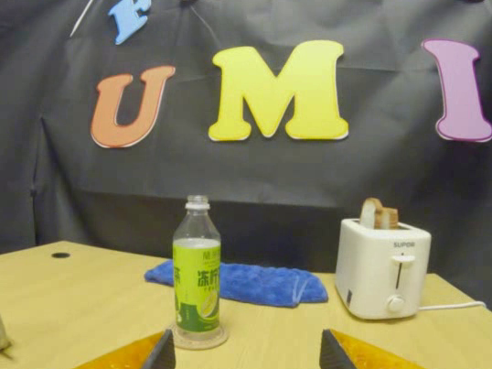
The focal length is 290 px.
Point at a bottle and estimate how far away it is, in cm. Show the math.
Position in the image: (197, 272)
Endpoints: (173, 274), (219, 271)
Size in pixels = sqrt((219 - 173)**2 + (274 - 271)**2) = 46 px
True size ~ 6.0 cm
Depth = focal length * true size / size in pixels = 290 * 6.0 / 46 = 37.8 cm
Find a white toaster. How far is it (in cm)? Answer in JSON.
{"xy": [383, 269], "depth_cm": 40.0}
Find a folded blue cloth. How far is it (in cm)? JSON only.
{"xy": [258, 284], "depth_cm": 56.4}
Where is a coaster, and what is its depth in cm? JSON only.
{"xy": [198, 342], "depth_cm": 35.8}
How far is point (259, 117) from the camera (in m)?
0.71
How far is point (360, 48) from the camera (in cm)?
62.4
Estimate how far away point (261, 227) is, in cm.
71.2
